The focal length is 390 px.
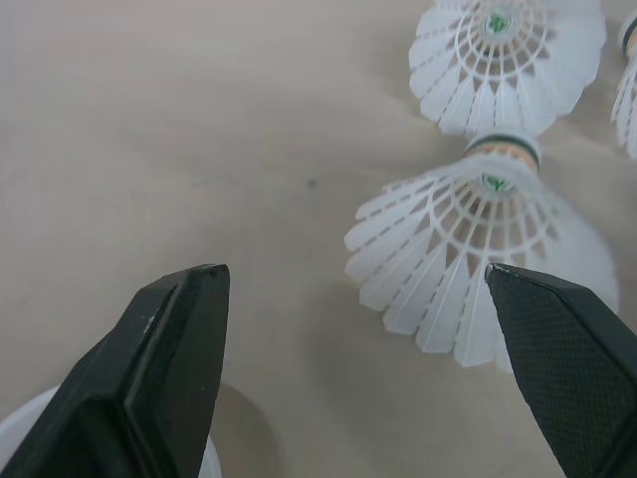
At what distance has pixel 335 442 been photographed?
11.3cm

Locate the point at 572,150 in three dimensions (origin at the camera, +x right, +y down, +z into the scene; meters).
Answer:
(0.114, -0.041, 0.174)

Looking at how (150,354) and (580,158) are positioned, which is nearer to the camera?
(150,354)

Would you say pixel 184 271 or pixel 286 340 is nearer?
pixel 184 271

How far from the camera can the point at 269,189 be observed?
17.0cm

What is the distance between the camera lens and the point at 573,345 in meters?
0.068

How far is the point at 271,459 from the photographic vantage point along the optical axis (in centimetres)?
11.1

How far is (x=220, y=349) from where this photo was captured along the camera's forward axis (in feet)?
0.292

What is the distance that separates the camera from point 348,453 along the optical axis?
11.0 cm

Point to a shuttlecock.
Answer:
(467,260)

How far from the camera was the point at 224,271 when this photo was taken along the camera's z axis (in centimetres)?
10.0

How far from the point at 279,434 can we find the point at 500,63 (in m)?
0.186

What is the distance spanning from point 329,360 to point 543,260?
82 mm

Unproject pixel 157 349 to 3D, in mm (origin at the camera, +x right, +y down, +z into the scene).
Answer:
(-26, 17, 61)

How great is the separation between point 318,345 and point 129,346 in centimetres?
7.8

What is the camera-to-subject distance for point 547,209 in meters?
0.153

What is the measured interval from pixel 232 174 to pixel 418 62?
0.111 meters

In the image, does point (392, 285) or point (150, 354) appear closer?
point (150, 354)
